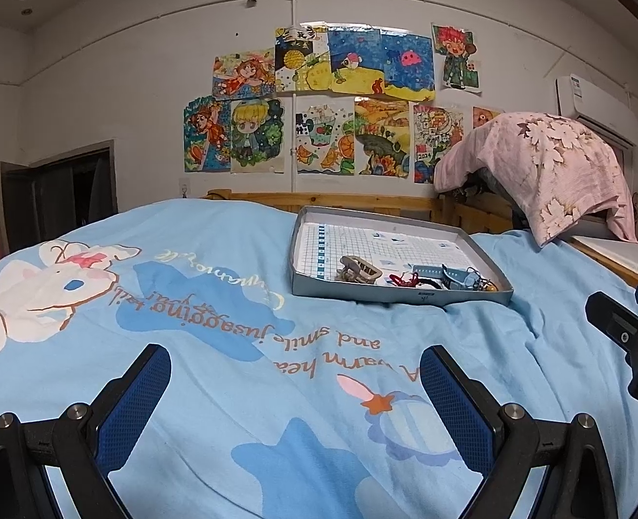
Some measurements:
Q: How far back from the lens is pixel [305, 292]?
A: approx. 39.3 centimeters
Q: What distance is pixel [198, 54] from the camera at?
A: approx. 115.2 centimeters
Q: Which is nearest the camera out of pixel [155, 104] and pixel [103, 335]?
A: pixel [103, 335]
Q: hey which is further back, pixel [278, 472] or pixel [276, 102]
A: pixel [276, 102]
